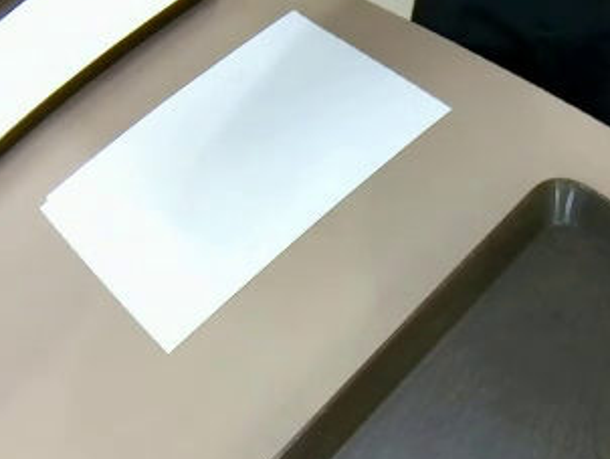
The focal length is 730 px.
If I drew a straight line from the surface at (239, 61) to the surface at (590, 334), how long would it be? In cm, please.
A straight line from the surface at (239, 61) to the surface at (590, 334) would be 41 cm long.
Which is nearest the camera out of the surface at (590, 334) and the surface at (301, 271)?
In this photo, of the surface at (590, 334) and the surface at (301, 271), the one closer to the camera is the surface at (590, 334).
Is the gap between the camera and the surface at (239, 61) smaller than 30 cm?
nope
